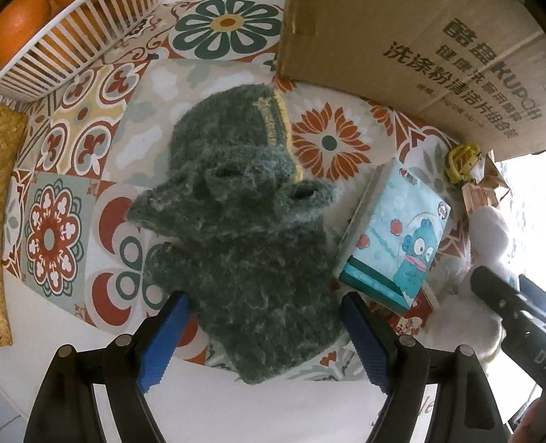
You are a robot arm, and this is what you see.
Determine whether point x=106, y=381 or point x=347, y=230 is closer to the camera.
That would be point x=106, y=381.

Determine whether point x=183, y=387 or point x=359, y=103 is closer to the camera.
That would be point x=183, y=387.

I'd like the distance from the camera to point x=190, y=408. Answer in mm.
The camera is 112 mm from point x=190, y=408.

